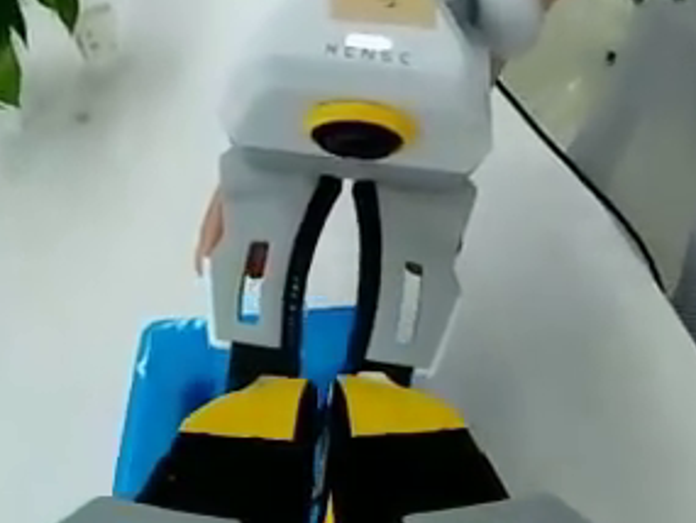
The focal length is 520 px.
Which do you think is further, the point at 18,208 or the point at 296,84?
the point at 18,208

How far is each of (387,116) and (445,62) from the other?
0.018 m

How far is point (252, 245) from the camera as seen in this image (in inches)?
6.62

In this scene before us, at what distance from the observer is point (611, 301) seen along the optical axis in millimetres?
308

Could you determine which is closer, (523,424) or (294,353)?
(294,353)

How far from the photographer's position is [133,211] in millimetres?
406

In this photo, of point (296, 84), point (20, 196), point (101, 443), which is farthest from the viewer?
point (20, 196)

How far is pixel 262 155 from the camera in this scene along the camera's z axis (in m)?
0.163

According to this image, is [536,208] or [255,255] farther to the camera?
[536,208]

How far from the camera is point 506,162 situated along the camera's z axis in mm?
421

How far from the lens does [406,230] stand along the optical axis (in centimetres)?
16.8

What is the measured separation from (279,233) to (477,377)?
168 mm

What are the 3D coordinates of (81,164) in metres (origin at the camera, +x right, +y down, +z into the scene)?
(-0.267, -0.087, 0.462)

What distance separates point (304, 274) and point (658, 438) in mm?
220

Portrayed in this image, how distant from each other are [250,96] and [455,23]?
5.5 centimetres

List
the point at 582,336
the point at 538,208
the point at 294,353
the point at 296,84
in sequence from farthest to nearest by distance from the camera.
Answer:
the point at 538,208, the point at 582,336, the point at 294,353, the point at 296,84

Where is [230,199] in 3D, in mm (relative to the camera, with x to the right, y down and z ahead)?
(-39, -20, 168)

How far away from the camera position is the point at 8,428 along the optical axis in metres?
0.258

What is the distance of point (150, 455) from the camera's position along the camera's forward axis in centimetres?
22.2

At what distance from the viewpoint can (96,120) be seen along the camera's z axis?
0.530 metres

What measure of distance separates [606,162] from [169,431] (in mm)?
380

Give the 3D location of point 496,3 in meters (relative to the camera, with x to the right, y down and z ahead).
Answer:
(0.040, -0.064, 0.117)

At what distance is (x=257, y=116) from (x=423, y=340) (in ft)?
0.289
